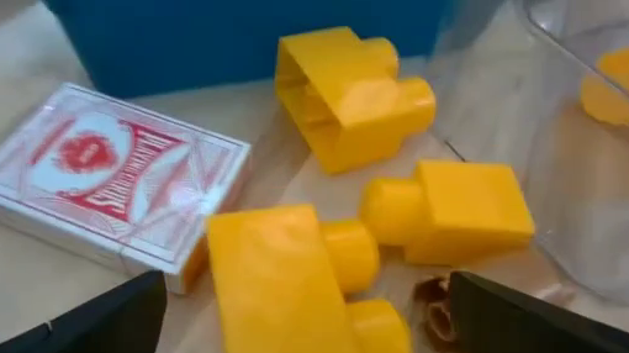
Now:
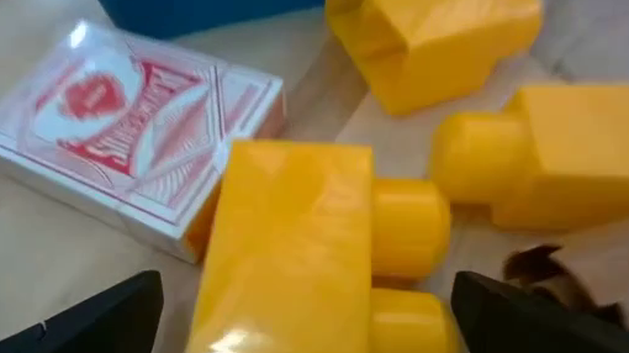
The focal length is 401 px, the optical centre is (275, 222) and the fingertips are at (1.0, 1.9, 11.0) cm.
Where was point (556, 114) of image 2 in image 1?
[444, 183]
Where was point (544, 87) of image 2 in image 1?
[434, 162]
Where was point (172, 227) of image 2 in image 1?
[170, 266]
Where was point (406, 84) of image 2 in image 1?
[340, 152]
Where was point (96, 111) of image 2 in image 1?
[91, 166]
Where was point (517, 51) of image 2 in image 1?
[418, 131]
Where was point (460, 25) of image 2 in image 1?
[379, 112]
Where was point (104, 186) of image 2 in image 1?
[105, 232]
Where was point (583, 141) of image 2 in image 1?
[461, 203]
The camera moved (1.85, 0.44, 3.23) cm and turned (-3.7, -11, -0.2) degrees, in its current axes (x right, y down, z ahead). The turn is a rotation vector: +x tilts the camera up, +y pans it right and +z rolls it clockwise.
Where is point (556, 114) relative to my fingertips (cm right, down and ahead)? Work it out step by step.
Same point in image 1: (444, 183)
Lens distortion: small
Corrected for the turn = (444, 183) rotated by (3.7, 11, 0.2) degrees = (546, 152)
Parallax in y = 152 − 114 = 38 px
Pixels from centre = 152 − 222 = -70 px
Depth = (focal length × move down − pixels from centre × move ahead) / parallax = (401 × 0.44 − (-70) × 3.23) / 38 = (176.44 − (-226.1)) / 38 = 402.54 / 38 = 10.6 cm
Right of the camera ≈ 7.6 cm
Down from the camera ≈ -2.9 cm
From the fingertips = (right, down, depth) − fingertips = (7.6, -2.9, 10.6) − (1.0, 1.9, 11.0) = (6.6, -4.8, -0.4) cm
Would closing now pinch that exact spot? no
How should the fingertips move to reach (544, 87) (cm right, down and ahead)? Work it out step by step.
Same point in image 1: (434, 162)
Lens distortion: small
Corrected for the turn = (434, 162) rotated by (3.7, 11, 0.2) degrees = (535, 128)
Parallax in y = 128 − 87 = 41 px
Pixels from centre = 128 − 222 = -94 px
Depth = (focal length × move down − pixels from centre × move ahead) / parallax = (401 × 0.44 − (-94) × 3.23) / 41 = (176.44 − (-303.62)) / 41 = 480.06 / 41 = 11.7 cm
Right of the camera ≈ 8.0 cm
Down from the camera ≈ -4.0 cm
From the fingertips = (right, down, depth) − fingertips = (8.0, -4.0, 11.7) − (1.0, 1.9, 11.0) = (7.0, -5.9, 0.7) cm
Would closing now pinch that exact spot? no
